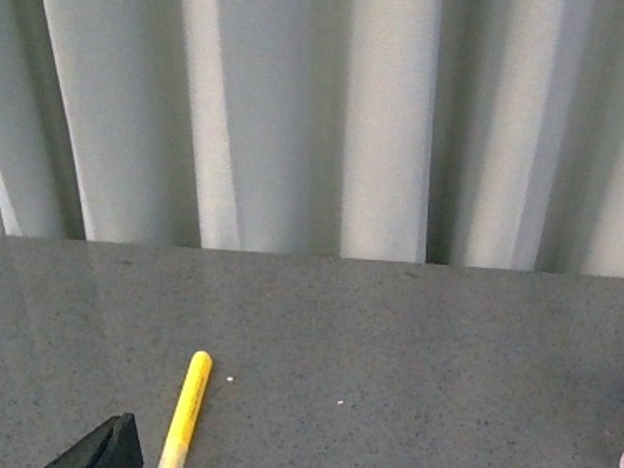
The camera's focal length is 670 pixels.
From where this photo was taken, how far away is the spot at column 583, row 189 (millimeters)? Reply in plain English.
Relative to the camera, the spot at column 583, row 189 sits at a depth of 656 millimeters.
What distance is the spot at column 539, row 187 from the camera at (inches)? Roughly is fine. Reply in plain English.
Along the camera's viewing axis, the spot at column 539, row 187 is 25 inches out.
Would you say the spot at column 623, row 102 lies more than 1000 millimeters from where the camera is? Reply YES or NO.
NO
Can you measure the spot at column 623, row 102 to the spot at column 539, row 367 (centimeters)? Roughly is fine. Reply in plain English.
The direct distance between the spot at column 623, row 102 and the spot at column 539, row 367 works out to 26 centimeters.
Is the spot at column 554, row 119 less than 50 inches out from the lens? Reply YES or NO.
YES
